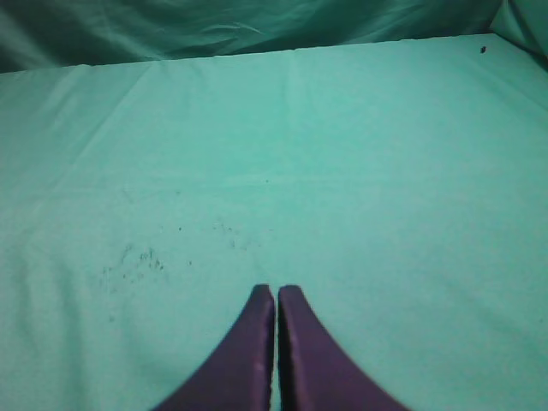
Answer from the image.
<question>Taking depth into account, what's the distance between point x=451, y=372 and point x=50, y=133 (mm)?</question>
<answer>513 millimeters</answer>
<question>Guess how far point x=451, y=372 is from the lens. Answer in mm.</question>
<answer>235 millimeters</answer>
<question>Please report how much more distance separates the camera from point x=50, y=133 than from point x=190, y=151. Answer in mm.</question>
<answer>77 millimeters</answer>
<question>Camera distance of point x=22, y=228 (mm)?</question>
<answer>385 millimeters</answer>
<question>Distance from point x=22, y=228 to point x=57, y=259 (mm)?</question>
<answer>69 millimeters</answer>
